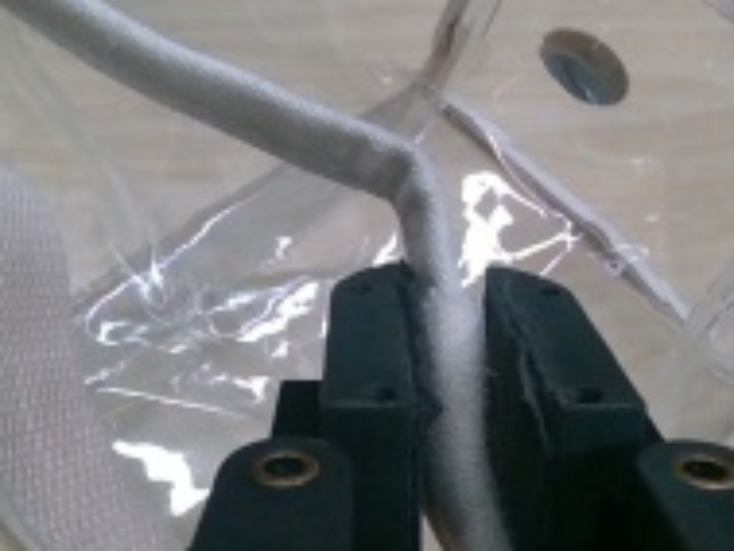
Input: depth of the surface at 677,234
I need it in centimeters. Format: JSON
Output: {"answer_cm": 38.5}
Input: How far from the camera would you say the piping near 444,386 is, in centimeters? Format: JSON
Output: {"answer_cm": 9.7}
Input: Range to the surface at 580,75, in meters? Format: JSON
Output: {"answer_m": 0.419}
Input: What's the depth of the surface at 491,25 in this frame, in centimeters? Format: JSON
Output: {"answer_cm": 41.7}
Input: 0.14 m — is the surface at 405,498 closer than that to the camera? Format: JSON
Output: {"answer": true}
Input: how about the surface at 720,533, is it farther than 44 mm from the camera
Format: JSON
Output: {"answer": true}
